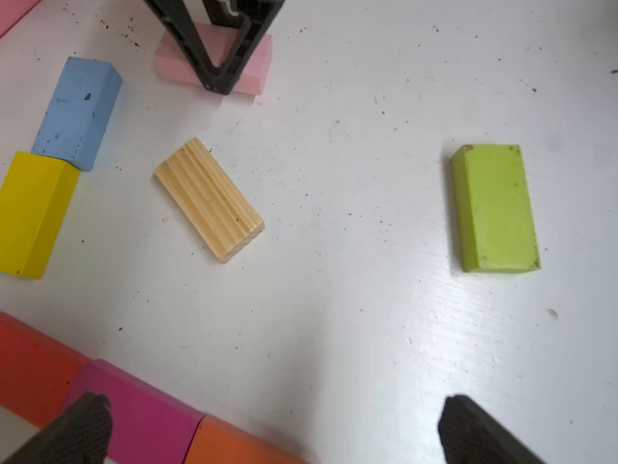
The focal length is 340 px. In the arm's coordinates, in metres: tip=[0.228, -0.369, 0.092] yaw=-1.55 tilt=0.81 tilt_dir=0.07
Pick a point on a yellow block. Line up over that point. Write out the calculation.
Yellow block: pixel (26, 214)
Spot straight below the gripper: (285, 381)
Offset right in the image: about -0.133 m
Offset up in the image: about 0.077 m
Image right, in the arm's axes = (cos(yaw), sin(yaw)) = (cos(-1.55), sin(-1.55)) = (0.021, -1.000)
Image up, in the arm's axes = (-sin(yaw), cos(yaw)) = (1.000, 0.021)
Move = offset right * image right + offset up * image up = -0.133 * (0.021, -1.000) + 0.077 * (1.000, 0.021) = (0.074, 0.135) m
Goal = tip + move = (0.228, -0.369) + (0.074, 0.135) = (0.302, -0.234) m
Length of the move = sqrt(0.074^2 + 0.135^2) = 0.154 m
Already lined up (within 0.02 m)? 0.154 >= 0.02, so no
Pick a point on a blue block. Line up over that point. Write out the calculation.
Blue block: pixel (78, 112)
Spot straight below the gripper: (285, 381)
Offset right in the image: about -0.114 m
Offset up in the image: about 0.132 m
Image right, in the arm's axes = (cos(yaw), sin(yaw)) = (cos(-1.55), sin(-1.55)) = (0.021, -1.000)
Image up, in the arm's axes = (-sin(yaw), cos(yaw)) = (1.000, 0.021)
Move = offset right * image right + offset up * image up = -0.114 * (0.021, -1.000) + 0.132 * (1.000, 0.021) = (0.130, 0.117) m
Goal = tip + move = (0.228, -0.369) + (0.130, 0.117) = (0.358, -0.252) m
Length of the move = sqrt(0.130^2 + 0.117^2) = 0.175 m
Already lined up (within 0.02 m)? 0.175 >= 0.02, so no
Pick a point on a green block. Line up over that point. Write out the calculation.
Green block: pixel (495, 208)
Spot straight below the gripper: (285, 381)
Offset right in the image: about 0.104 m
Offset up in the image: about 0.074 m
Image right, in the arm's axes = (cos(yaw), sin(yaw)) = (cos(-1.55), sin(-1.55)) = (0.021, -1.000)
Image up, in the arm's axes = (-sin(yaw), cos(yaw)) = (1.000, 0.021)
Move = offset right * image right + offset up * image up = 0.104 * (0.021, -1.000) + 0.074 * (1.000, 0.021) = (0.076, -0.102) m
Goal = tip + move = (0.228, -0.369) + (0.076, -0.102) = (0.304, -0.471) m
Length of the move = sqrt(0.076^2 + (-0.102)^2) = 0.127 m
Already lined up (within 0.02 m)? 0.127 >= 0.02, so no
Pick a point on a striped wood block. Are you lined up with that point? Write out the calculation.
Striped wood block: pixel (210, 200)
Spot straight below the gripper: (285, 381)
Offset right in the image: about -0.036 m
Offset up in the image: about 0.082 m
Image right, in the arm's axes = (cos(yaw), sin(yaw)) = (cos(-1.55), sin(-1.55)) = (0.021, -1.000)
Image up, in the arm's axes = (-sin(yaw), cos(yaw)) = (1.000, 0.021)
Move = offset right * image right + offset up * image up = -0.036 * (0.021, -1.000) + 0.082 * (1.000, 0.021) = (0.081, 0.038) m
Goal = tip + move = (0.228, -0.369) + (0.081, 0.038) = (0.309, -0.331) m
Length of the move = sqrt(0.081^2 + 0.038^2) = 0.089 m
Lined up (within 0.02 m)? 0.089 >= 0.02, so no
